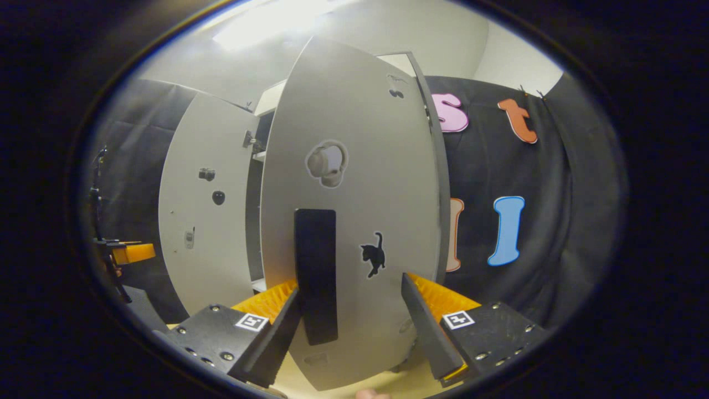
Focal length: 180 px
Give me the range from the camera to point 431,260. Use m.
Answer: 0.232
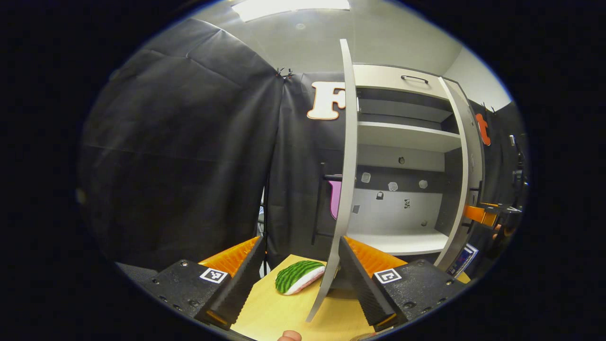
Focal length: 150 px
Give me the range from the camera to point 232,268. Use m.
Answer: 0.076
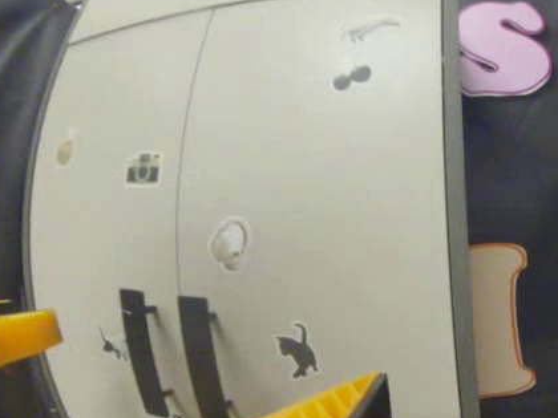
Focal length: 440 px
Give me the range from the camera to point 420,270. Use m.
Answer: 0.314
